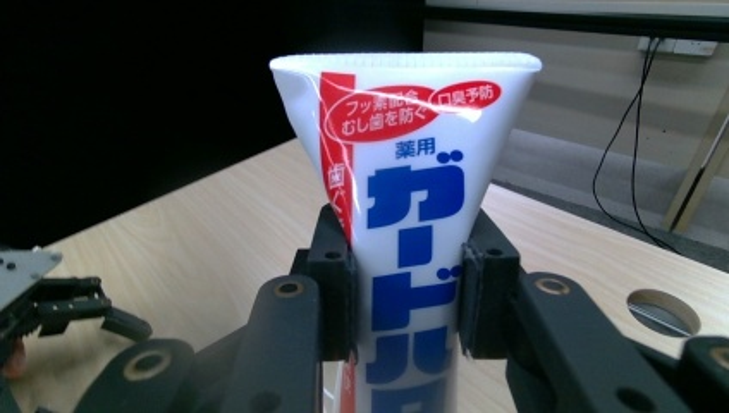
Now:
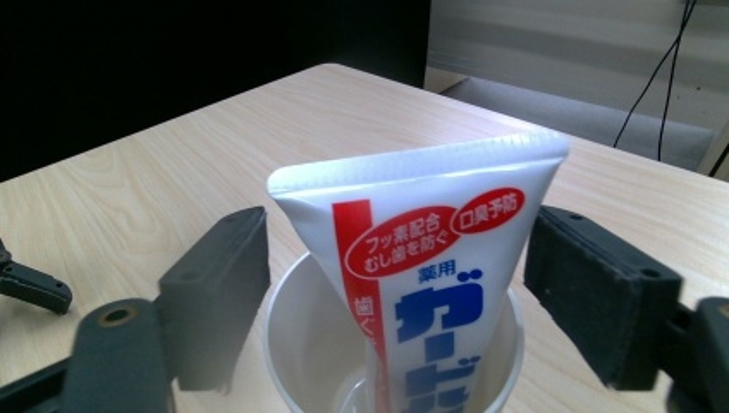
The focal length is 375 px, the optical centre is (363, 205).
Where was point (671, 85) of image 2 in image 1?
[638, 127]
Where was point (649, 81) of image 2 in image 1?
[620, 124]
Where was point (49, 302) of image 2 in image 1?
[135, 334]
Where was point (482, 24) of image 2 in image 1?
hidden
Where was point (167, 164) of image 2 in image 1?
[205, 220]
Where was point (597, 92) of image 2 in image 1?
[576, 132]
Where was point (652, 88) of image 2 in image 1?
[623, 130]
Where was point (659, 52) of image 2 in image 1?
[627, 99]
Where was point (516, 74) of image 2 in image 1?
hidden
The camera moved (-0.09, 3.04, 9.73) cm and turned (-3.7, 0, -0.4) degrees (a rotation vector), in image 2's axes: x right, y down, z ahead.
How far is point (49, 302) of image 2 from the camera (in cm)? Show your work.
Same point in image 1: (135, 334)
Lens distortion: small
Without the rotation = (135, 334) rotated by (3.7, 0, 0.4) degrees = (139, 306)
Parallax in x = 139 - 49 = 90 px
Pixels from centre = 139 - 363 = -224 px
Depth = (focal length * move right - pixels from centre * move ahead) / parallax = (375 * (-0.09) - (-224) * 9.73) / 90 = (-33.75 - (-2179.52)) / 90 = 2145.77 / 90 = 23.8 cm
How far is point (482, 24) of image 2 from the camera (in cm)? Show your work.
Same point in image 1: hidden, so can't triangulate
Depth ≈ 140.0 cm
